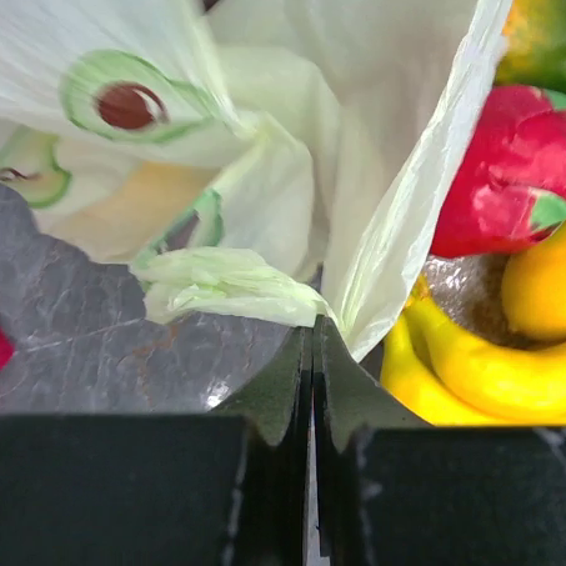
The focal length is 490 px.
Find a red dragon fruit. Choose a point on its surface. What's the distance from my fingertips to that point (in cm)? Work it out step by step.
Where the fingertips would meet: at (314, 329), depth ≈ 14.9 cm
Red dragon fruit: at (521, 171), depth ≈ 23.3 cm
Ahead = object depth - fingertip depth = 23.3 - 14.9 = 8.4 cm
Right of the fingertips ≈ 9.8 cm
Down from the fingertips ≈ -6.5 cm
Distance = √(ahead² + right² + down²) = √(8.4² + 9.8² + (-6.5)²) = 14.5 cm
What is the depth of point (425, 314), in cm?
25.8
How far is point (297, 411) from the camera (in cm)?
8.4
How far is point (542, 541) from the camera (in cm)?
2.9
